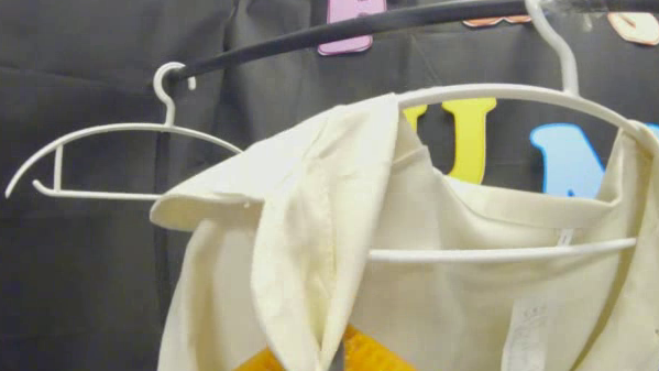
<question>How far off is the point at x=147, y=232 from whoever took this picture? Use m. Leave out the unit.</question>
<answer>0.940</answer>
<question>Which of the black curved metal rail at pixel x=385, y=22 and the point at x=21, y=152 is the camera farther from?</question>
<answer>point at x=21, y=152</answer>
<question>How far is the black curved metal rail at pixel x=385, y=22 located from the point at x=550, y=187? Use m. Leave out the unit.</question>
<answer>0.670</answer>
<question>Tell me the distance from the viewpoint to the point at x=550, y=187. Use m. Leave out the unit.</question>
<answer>0.704</answer>
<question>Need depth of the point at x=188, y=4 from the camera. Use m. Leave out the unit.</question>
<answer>1.026</answer>
